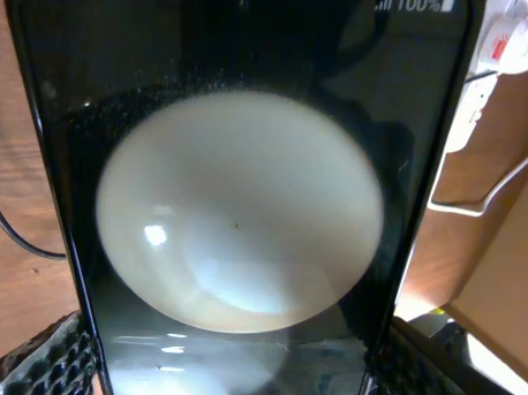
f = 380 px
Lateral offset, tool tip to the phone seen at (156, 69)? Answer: Left 0.014 meters
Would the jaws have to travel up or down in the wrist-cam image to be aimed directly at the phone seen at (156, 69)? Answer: Up
